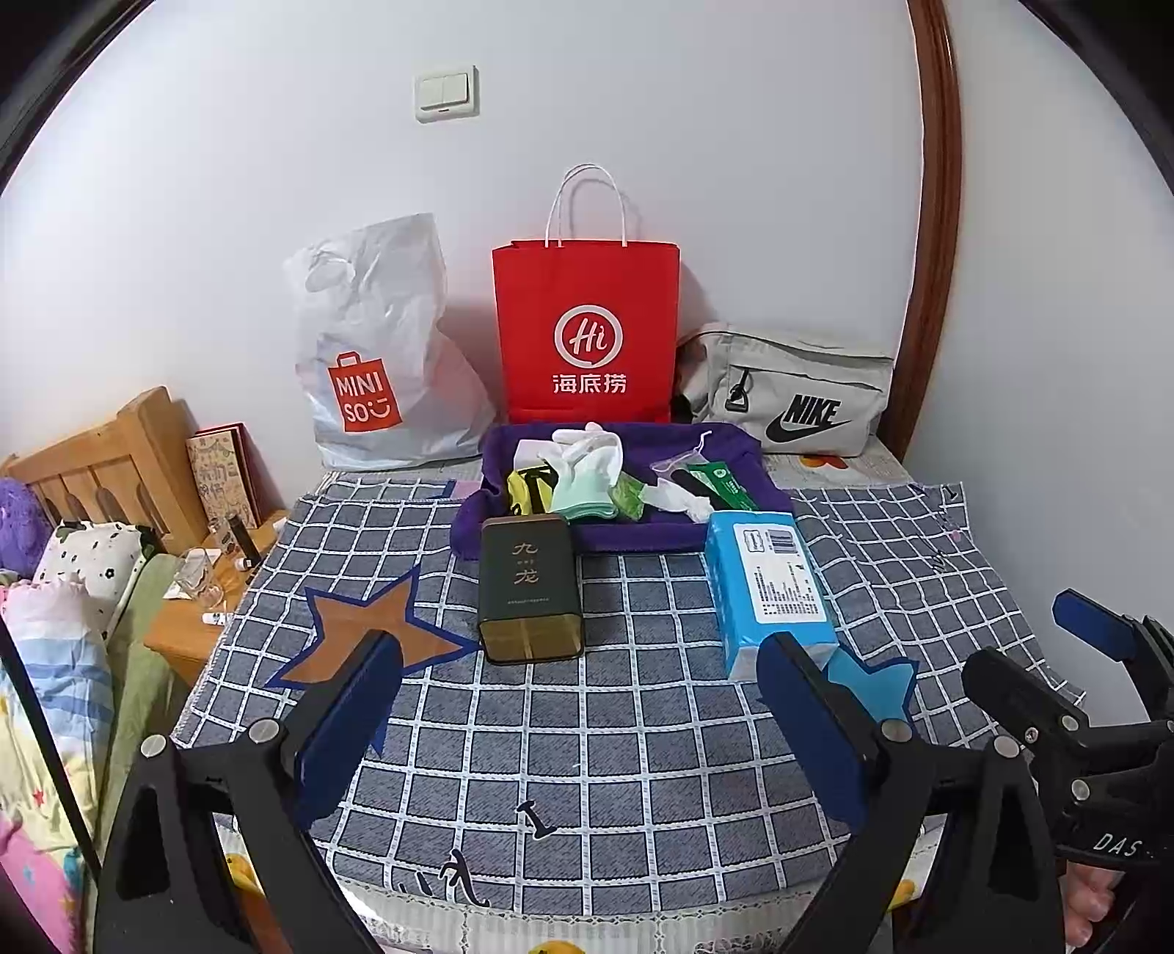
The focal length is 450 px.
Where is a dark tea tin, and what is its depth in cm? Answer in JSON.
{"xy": [529, 588], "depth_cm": 34.3}
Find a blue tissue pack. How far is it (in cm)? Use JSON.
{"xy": [771, 588], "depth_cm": 34.7}
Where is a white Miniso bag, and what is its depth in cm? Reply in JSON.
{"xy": [367, 353], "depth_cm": 44.9}
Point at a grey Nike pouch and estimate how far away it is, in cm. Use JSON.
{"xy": [793, 390], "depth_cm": 56.4}
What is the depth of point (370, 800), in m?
0.251
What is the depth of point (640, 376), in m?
0.573
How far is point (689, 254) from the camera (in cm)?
58.0
